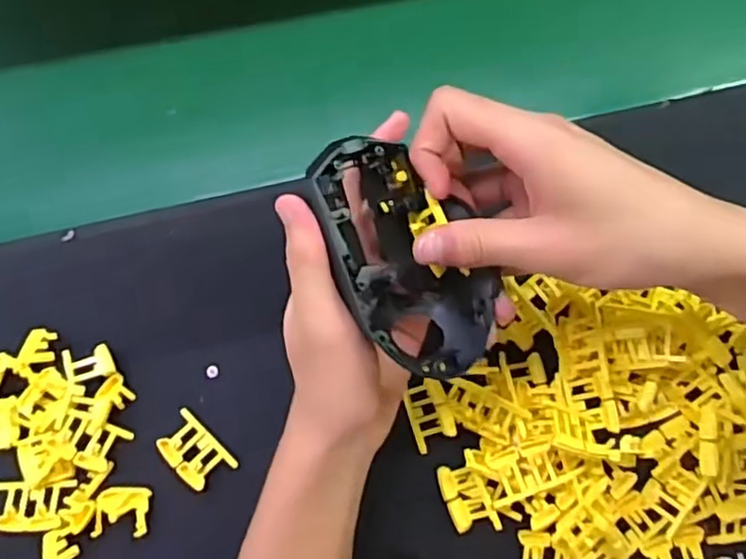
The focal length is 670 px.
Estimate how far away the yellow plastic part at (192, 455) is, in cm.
38.0
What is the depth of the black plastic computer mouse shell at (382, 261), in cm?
32.2
